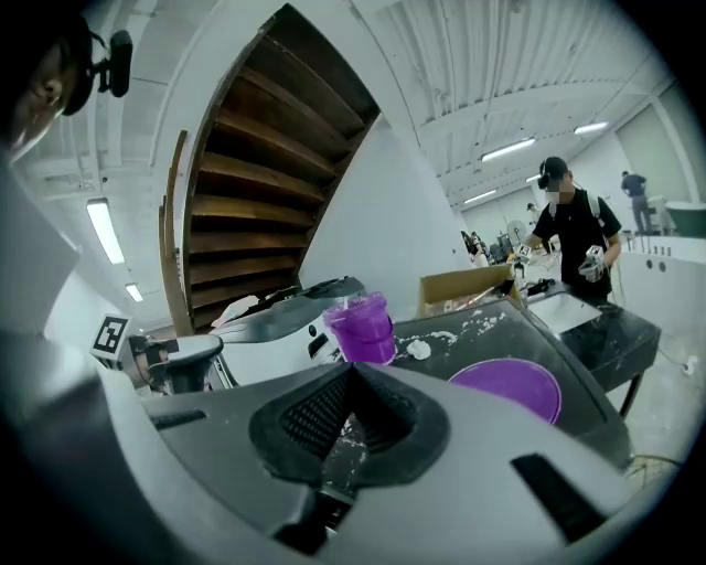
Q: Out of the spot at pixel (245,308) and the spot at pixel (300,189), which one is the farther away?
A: spot at pixel (300,189)
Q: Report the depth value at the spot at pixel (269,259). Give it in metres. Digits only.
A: 1.64
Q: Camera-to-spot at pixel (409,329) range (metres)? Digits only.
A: 0.51
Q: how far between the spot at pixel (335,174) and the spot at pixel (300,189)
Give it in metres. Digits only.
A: 0.42
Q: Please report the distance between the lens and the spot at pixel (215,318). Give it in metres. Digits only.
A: 1.35
